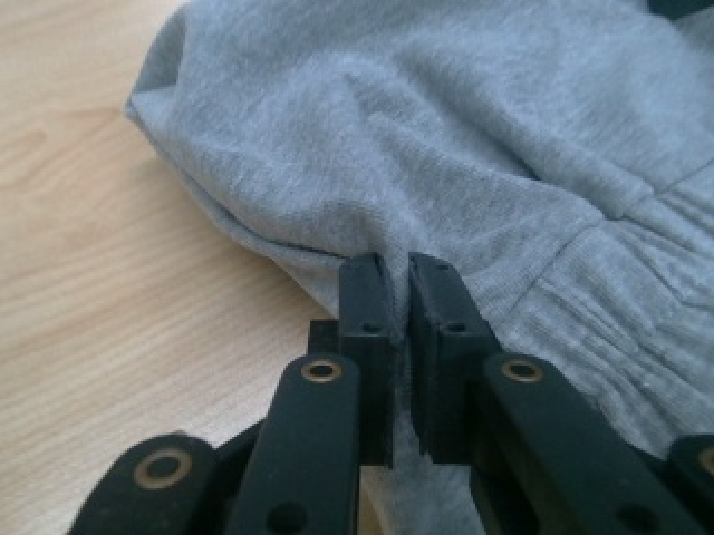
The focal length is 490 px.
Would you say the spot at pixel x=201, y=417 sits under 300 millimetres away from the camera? yes
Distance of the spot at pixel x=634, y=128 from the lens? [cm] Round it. approximately 16 centimetres
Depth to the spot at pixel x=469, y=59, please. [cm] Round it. approximately 15 centimetres
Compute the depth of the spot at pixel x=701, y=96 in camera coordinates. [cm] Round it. approximately 17 centimetres
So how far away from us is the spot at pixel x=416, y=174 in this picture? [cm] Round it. approximately 13 centimetres
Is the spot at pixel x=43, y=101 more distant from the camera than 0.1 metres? yes
